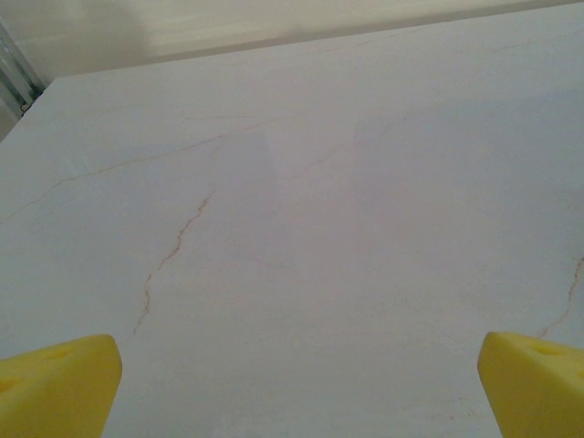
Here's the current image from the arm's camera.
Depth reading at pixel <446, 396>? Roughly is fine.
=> ~14 centimeters
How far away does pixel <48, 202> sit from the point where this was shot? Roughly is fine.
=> ~26 centimeters
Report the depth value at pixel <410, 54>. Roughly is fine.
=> ~33 centimeters
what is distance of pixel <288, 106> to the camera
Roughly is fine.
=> ~30 centimeters
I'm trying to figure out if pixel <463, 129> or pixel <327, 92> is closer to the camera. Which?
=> Pixel <463, 129>
